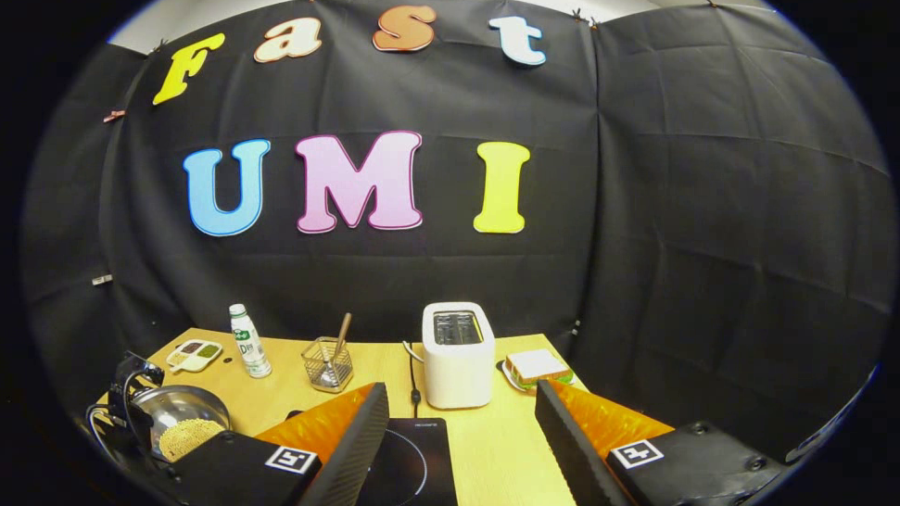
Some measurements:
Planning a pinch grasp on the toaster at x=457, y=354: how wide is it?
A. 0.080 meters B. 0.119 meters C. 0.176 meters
B
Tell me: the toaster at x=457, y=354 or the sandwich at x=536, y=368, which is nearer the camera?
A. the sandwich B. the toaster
B
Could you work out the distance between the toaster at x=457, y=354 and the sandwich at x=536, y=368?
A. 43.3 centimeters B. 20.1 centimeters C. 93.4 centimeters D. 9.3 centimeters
B
